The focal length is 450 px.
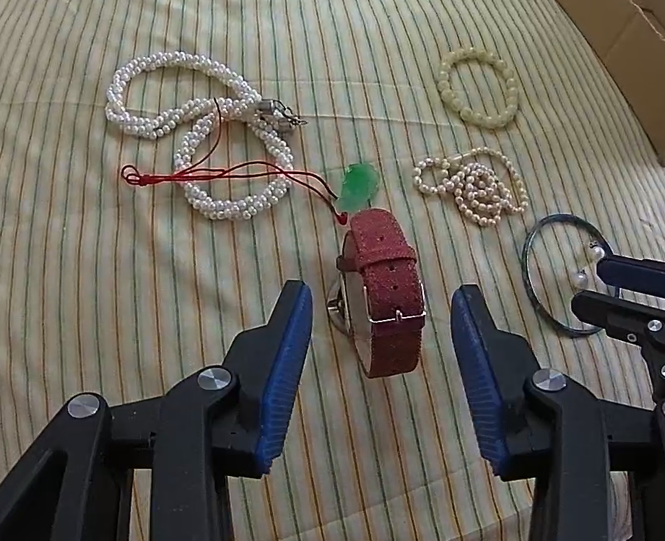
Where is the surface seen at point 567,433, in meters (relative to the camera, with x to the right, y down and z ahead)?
(0.038, 0.029, 0.064)

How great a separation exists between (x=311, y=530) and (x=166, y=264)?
0.128 metres

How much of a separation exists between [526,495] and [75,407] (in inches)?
7.48

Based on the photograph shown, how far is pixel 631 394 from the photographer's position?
20.2 centimetres

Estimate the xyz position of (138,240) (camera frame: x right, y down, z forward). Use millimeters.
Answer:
(-87, -10, 186)

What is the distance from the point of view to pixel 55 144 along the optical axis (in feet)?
0.619

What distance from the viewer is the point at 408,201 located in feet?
0.701

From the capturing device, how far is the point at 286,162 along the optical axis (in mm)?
205

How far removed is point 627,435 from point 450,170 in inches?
7.11

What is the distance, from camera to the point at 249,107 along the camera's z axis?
202 millimetres

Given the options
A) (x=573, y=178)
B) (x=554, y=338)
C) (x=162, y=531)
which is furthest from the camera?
(x=573, y=178)

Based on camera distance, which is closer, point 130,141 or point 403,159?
point 130,141

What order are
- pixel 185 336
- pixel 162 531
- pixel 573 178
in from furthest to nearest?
pixel 573 178 → pixel 185 336 → pixel 162 531

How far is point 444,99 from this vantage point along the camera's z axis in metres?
0.234

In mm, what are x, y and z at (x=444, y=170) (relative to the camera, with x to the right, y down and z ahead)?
(57, -50, 218)

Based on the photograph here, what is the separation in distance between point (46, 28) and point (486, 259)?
0.293 m

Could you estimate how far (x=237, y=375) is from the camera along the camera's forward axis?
85 mm

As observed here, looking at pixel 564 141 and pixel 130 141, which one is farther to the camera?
pixel 564 141

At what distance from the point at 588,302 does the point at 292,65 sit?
0.655ft

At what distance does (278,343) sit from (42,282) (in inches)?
5.60

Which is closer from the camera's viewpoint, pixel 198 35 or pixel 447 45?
pixel 198 35

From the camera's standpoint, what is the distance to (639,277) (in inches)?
7.48

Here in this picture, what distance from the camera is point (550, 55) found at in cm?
26.4
